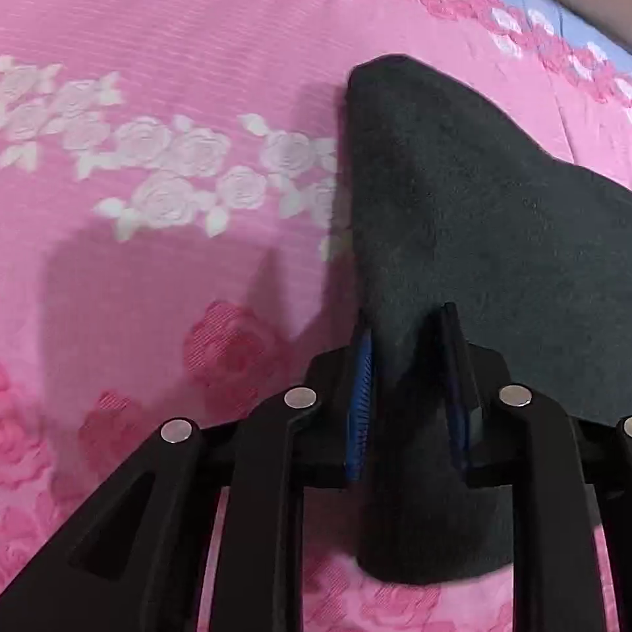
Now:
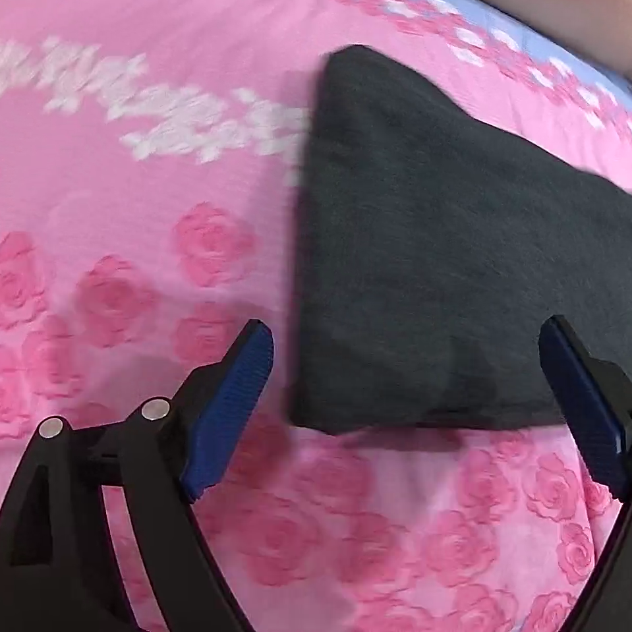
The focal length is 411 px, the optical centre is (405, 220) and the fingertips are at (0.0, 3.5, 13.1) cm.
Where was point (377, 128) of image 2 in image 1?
[426, 166]
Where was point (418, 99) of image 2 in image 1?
[470, 124]
